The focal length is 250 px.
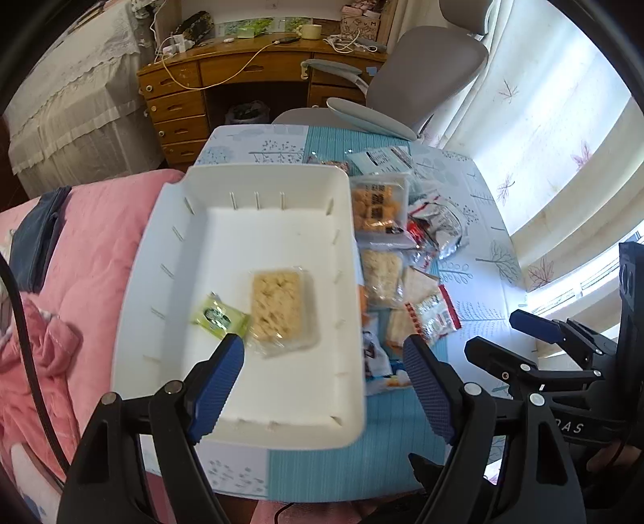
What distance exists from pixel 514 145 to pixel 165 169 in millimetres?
912

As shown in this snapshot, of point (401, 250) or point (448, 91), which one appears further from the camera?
point (448, 91)

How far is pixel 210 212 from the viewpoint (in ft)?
1.163

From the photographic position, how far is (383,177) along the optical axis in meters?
0.331

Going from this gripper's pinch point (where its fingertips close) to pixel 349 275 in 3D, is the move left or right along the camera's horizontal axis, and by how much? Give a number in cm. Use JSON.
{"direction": "right", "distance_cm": 3.0}

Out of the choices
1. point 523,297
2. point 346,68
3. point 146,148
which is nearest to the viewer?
point 523,297

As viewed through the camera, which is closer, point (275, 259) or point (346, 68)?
point (275, 259)

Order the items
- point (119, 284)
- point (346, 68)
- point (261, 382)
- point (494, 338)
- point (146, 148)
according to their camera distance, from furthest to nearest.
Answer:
1. point (146, 148)
2. point (346, 68)
3. point (119, 284)
4. point (494, 338)
5. point (261, 382)

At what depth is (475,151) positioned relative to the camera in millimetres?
485

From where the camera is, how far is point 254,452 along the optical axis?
0.225 m

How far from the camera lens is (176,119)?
0.915m

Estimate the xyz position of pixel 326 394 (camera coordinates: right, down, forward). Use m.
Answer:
(0.007, 0.140, 0.264)

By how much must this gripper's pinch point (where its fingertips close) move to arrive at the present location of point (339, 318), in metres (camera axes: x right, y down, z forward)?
(0.022, 0.018, 0.159)

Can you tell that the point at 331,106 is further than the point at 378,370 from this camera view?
Yes

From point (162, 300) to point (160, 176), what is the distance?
18.64 inches

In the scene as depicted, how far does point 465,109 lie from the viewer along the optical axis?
40.2 cm

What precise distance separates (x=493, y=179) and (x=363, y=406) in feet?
1.908

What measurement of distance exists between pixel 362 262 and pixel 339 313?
74mm

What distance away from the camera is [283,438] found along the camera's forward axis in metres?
0.190

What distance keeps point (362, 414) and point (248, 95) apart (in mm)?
1682

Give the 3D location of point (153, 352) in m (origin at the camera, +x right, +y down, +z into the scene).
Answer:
(-0.207, 0.098, 0.244)

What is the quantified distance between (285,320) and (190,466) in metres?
0.226

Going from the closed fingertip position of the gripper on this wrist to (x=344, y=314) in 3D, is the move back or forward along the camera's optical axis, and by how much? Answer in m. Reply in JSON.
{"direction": "forward", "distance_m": 0.135}

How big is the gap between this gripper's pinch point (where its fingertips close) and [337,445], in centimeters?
11.3

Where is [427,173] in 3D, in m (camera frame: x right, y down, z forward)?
(0.224, -0.209, 0.455)

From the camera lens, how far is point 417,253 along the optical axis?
0.345 metres

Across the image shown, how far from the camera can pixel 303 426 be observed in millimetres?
242
